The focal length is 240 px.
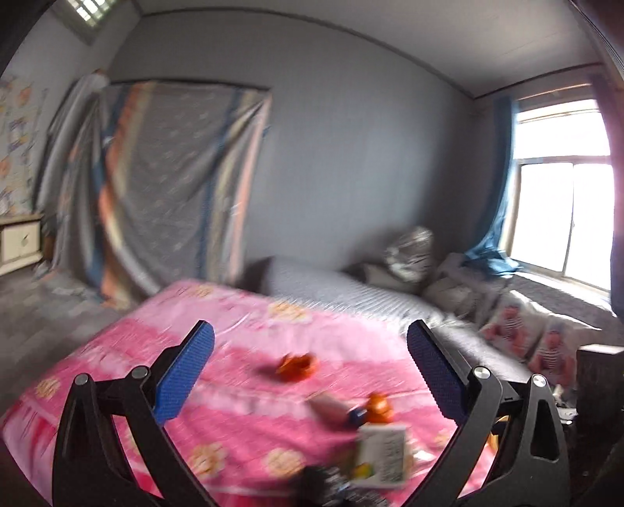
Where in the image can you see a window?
[562,187]

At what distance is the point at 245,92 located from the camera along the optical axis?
126.8 cm

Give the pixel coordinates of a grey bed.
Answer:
[351, 289]

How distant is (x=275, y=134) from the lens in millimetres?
1840

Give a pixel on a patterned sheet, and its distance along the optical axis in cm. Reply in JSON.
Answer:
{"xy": [164, 187], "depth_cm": 128.8}

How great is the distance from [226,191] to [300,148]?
84.8 cm

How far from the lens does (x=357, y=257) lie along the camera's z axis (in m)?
2.17

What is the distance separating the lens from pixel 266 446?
0.724 ft

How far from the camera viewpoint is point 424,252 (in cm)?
199.8

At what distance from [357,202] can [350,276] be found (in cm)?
65.8

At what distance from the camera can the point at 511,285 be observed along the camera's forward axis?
1282mm

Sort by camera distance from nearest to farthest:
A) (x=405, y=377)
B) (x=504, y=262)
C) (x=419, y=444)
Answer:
(x=419, y=444)
(x=405, y=377)
(x=504, y=262)

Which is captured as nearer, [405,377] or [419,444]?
[419,444]

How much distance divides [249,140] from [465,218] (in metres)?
2.35

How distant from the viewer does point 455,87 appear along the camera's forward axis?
2.01 meters

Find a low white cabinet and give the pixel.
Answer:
[20,242]

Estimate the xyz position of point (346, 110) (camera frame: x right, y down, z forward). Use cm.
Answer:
(31.2, -131.0, 189.8)

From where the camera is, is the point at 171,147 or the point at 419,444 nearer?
the point at 419,444

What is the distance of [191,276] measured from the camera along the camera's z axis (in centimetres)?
140.9

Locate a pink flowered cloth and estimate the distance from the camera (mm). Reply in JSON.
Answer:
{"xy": [117, 351], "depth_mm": 275}

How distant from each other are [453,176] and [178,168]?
257.0 cm

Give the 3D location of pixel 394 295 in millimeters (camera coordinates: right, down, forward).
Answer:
(632, 325, 1756)

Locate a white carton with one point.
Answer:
(384,456)
